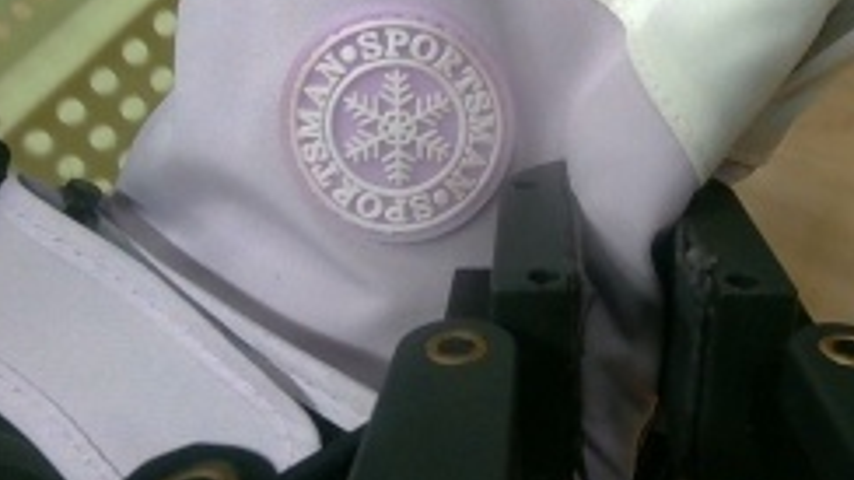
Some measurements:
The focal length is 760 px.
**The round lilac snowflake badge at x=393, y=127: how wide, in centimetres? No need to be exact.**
3 cm wide.

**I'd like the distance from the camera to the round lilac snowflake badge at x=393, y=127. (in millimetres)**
Maybe 97 mm.

